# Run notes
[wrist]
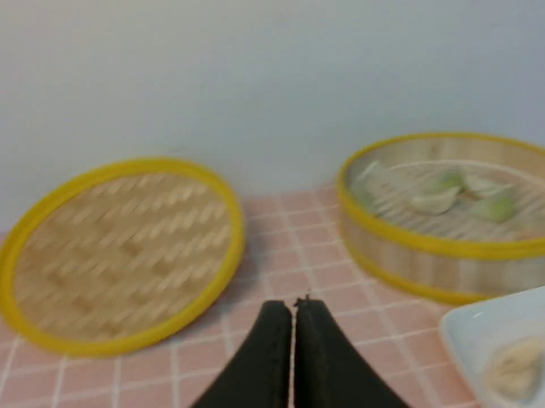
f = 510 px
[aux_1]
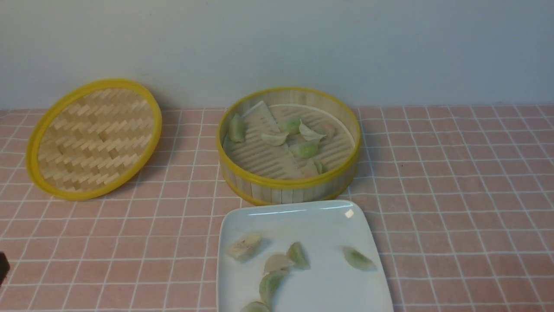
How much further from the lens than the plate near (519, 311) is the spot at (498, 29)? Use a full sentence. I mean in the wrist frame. The range offset of the spot at (498, 29) beyond the plate near (519, 311) is 19 cm.
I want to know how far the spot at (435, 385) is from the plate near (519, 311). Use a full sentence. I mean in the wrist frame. The spot at (435, 385) and the plate near (519, 311) sit about 11 cm from each other.
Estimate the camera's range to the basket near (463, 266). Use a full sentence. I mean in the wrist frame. The estimated depth of the basket near (463, 266) from the camera is 43 cm.
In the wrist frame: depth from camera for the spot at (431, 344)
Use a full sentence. The spot at (431, 344) lies at roughly 42 cm from the camera.
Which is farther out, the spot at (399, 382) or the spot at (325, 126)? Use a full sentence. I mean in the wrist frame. Of the spot at (399, 382) and the spot at (325, 126), the one with the larger depth is the spot at (325, 126).
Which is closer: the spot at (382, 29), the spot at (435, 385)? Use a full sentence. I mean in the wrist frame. In the comparison between the spot at (382, 29) and the spot at (435, 385), the closer to the camera is the spot at (435, 385).
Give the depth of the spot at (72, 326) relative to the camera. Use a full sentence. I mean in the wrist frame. The camera sees the spot at (72, 326) at a depth of 46 cm.
